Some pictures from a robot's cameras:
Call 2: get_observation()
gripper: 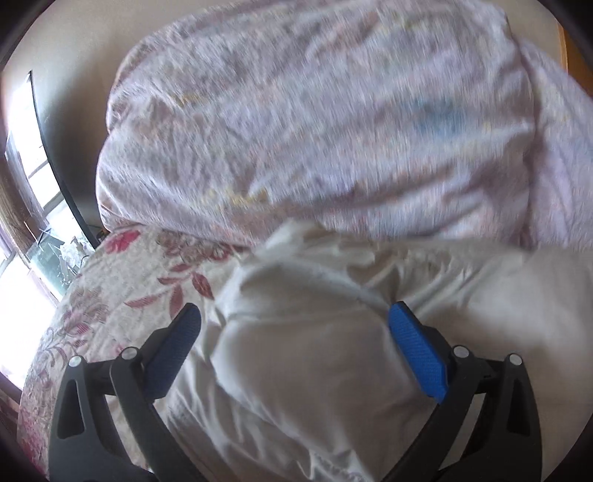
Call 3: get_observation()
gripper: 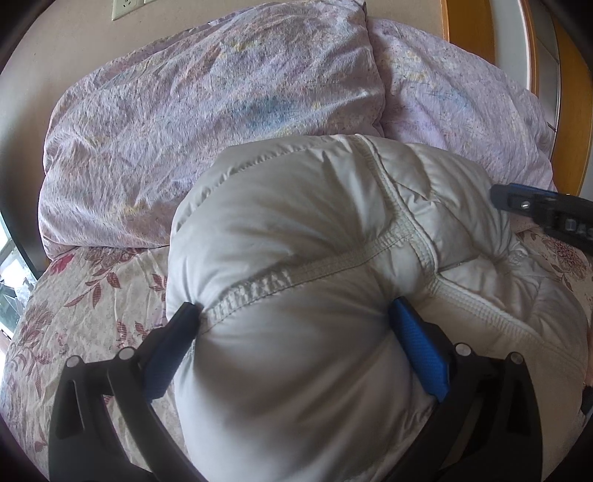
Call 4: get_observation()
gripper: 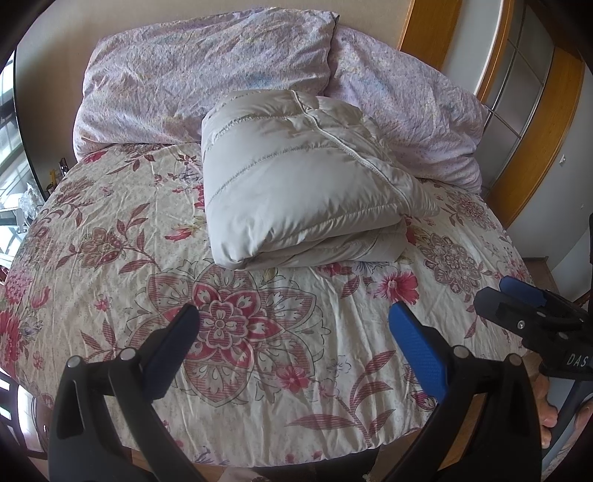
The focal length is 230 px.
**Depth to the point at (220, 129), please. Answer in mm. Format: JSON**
{"result_mm": 268}

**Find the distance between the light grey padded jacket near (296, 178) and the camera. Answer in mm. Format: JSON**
{"result_mm": 211}

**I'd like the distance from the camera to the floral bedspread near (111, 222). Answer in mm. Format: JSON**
{"result_mm": 254}

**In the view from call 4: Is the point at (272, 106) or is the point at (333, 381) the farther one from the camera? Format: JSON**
{"result": "point at (272, 106)"}

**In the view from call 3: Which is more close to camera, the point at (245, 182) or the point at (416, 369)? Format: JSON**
{"result": "point at (416, 369)"}

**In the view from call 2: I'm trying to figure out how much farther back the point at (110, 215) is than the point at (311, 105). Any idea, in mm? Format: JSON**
{"result_mm": 97}

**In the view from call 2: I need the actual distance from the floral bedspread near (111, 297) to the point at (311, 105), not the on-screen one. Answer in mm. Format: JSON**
{"result_mm": 298}

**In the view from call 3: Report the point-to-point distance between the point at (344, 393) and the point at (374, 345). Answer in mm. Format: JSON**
{"result_mm": 28}

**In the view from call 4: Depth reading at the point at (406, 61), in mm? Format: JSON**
{"result_mm": 384}

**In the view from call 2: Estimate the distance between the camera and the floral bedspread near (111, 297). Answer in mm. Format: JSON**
{"result_mm": 198}

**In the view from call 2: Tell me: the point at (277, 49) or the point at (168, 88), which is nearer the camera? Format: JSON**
{"result": "point at (277, 49)"}

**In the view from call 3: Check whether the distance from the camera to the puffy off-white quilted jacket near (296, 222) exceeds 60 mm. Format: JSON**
{"result": true}

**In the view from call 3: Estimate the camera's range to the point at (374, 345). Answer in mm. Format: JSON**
{"result_mm": 93}

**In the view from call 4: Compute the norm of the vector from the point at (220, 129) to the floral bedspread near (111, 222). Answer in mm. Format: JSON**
{"result_mm": 211}

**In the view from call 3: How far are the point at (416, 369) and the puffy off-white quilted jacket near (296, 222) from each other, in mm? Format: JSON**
{"result_mm": 86}

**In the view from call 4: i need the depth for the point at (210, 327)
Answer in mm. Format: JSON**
{"result_mm": 204}

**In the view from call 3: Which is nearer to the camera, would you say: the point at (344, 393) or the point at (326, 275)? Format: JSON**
{"result": "point at (344, 393)"}

